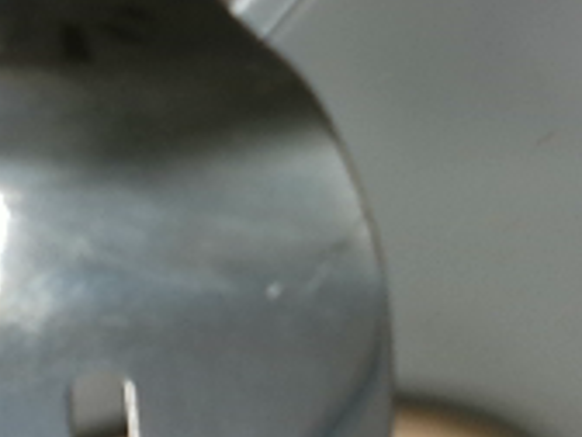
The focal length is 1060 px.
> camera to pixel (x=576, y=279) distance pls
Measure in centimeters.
Roughly 22.7 centimeters.
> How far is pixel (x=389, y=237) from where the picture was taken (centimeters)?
About 22.0 centimeters from the camera.
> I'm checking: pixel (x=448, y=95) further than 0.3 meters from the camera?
no
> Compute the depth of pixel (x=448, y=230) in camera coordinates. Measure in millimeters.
The depth is 219 millimeters.
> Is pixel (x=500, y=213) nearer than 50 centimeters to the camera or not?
yes
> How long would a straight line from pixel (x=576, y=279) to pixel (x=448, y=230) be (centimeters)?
I'd say 3.1 centimeters.
